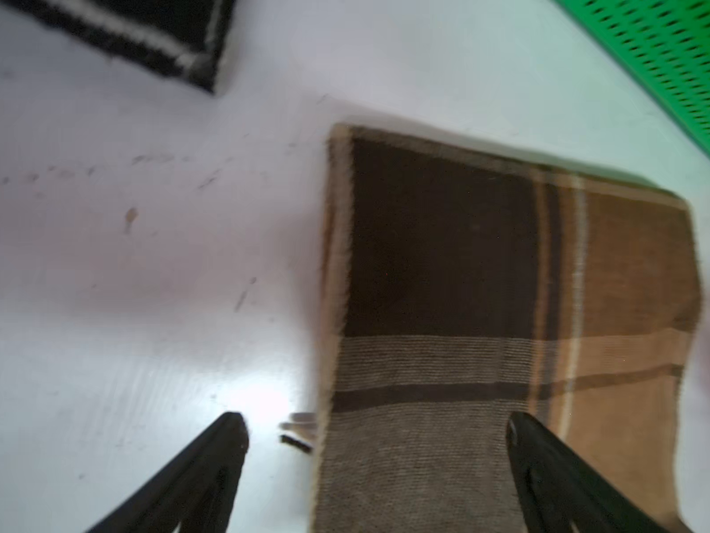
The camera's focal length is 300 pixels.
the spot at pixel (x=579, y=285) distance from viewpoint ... 17 cm.
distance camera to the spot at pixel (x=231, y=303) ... 15 cm.
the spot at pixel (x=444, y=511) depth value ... 14 cm.
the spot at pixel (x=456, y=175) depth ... 15 cm.
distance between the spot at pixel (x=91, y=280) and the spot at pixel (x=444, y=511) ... 19 cm.
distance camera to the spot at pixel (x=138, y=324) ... 14 cm.
